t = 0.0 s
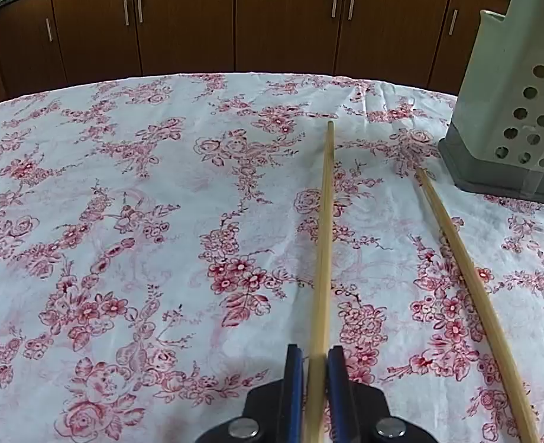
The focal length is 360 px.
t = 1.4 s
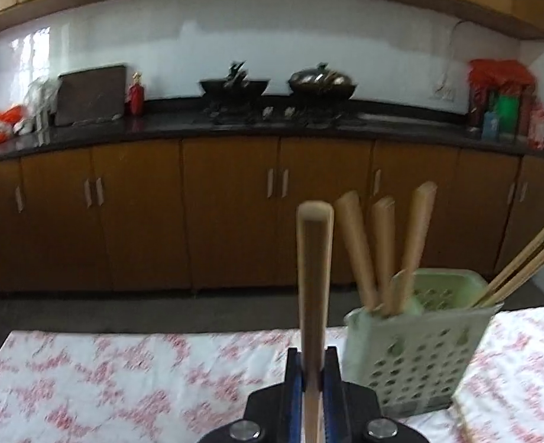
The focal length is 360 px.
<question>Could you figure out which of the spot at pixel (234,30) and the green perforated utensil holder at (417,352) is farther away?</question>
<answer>the spot at pixel (234,30)</answer>
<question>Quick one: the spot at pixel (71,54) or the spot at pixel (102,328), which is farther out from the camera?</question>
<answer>the spot at pixel (71,54)</answer>
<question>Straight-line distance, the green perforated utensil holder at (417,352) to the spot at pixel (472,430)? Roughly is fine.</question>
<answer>about 130mm</answer>
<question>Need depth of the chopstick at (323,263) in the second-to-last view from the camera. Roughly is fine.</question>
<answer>about 153mm</answer>
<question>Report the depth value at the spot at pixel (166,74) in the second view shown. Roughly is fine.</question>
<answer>about 1736mm</answer>
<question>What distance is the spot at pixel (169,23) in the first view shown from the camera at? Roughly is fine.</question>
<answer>about 1162mm</answer>
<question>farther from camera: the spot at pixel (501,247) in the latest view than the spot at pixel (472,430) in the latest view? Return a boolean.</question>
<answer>true</answer>
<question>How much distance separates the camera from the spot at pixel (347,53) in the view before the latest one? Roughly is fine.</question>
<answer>about 1222mm</answer>
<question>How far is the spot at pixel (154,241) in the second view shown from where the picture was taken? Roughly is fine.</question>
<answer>about 1461mm</answer>
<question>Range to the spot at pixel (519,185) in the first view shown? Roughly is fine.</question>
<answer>about 193mm</answer>
